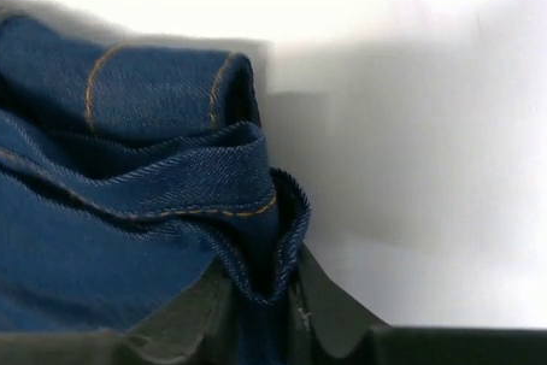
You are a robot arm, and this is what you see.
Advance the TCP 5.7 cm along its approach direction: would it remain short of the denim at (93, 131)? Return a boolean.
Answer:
false
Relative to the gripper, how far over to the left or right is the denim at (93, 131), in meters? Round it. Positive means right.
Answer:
-0.05
